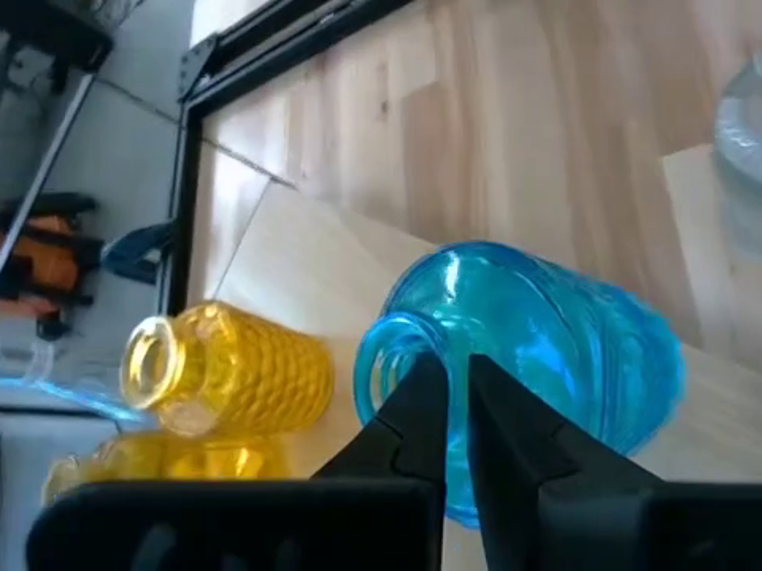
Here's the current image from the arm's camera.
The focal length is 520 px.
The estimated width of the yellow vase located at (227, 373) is 6.3cm.
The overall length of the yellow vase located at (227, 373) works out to 10.9cm.
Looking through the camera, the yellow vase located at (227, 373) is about 24.1cm away.
